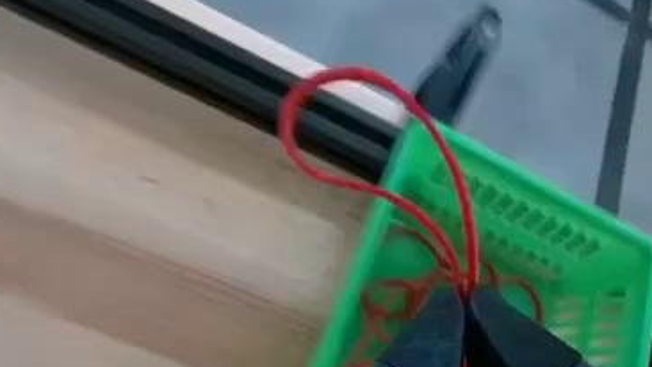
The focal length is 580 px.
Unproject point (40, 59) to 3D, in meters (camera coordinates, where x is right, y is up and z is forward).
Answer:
(-0.107, 0.046, 0.239)

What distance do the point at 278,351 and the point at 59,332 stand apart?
73 mm

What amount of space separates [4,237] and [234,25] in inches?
4.72

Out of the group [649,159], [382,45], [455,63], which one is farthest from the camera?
[649,159]

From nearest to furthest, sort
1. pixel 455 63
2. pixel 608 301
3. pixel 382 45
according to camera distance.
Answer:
pixel 608 301 < pixel 455 63 < pixel 382 45

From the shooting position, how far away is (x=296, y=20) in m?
1.351

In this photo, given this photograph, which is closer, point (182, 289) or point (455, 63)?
point (182, 289)

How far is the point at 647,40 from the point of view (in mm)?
1674

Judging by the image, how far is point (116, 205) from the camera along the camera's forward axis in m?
0.225

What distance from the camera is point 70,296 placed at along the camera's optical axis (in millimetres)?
209

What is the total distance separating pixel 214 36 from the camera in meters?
0.244

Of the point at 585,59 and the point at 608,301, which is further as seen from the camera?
the point at 585,59

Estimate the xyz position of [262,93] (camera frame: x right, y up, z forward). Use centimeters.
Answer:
(-2.4, 3.6, 24.2)

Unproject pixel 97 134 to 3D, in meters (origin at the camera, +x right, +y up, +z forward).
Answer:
(-0.085, 0.018, 0.233)

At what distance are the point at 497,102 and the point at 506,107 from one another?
0.089ft

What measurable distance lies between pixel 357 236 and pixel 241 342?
0.063 meters

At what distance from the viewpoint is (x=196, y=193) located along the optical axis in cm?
23.4

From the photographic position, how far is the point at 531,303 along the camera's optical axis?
24.6 centimetres

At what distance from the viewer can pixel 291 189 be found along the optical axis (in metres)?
0.243

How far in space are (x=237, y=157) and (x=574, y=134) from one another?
1392 mm

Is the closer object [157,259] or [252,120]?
[157,259]

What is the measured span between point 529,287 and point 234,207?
13.2 centimetres

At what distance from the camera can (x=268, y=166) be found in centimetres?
24.5
